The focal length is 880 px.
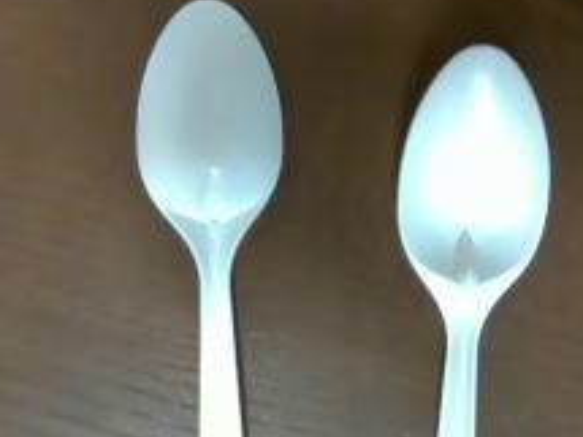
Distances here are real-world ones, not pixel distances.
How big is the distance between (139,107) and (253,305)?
2.35 inches

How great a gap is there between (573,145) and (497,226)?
0.03 metres

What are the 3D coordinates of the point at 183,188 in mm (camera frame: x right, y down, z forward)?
(-27, -7, 225)

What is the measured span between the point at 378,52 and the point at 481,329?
3.03 inches

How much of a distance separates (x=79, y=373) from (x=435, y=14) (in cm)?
13.2

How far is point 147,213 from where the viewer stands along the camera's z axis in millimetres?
233

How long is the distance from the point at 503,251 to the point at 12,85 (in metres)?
0.13

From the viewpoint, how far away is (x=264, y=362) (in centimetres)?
22.9

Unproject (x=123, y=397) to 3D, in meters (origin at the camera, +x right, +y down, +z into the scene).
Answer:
(-0.044, 0.047, 0.229)

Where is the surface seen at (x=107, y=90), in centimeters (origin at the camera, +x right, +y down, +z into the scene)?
(-4.8, -3.3, 23.5)

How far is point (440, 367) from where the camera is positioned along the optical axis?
0.23 m

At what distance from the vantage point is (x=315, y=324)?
9.04 inches

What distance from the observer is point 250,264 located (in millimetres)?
231

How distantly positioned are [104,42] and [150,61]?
0.01m

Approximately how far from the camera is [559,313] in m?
0.23

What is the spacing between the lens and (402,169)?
0.22 meters

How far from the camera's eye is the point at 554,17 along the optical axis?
234mm

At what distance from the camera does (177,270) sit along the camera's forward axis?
23.1 cm
